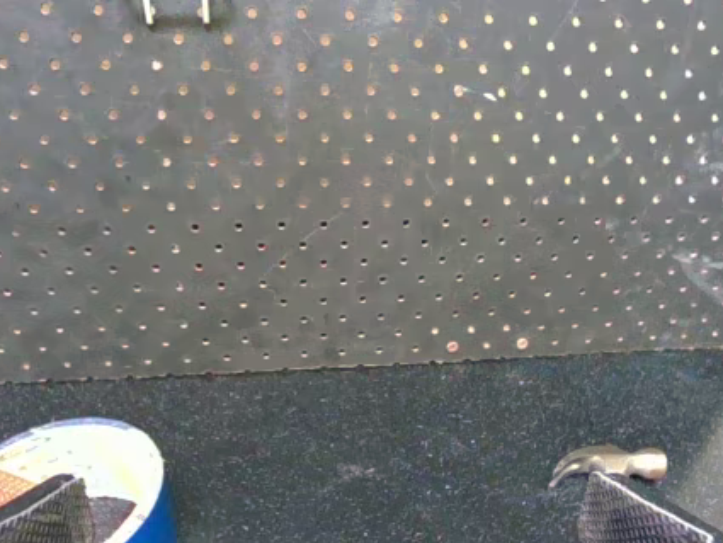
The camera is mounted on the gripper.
> Question for the scene: gripper goes 8 centimetres ahead in its facing direction — is the tape roll at (125,465) still beyond it?
[1] No
[2] Yes
[2] Yes
> Side of the tape roll at (125,465) with respect to the end effector: left or right?
[1] right
[2] left
[2] left
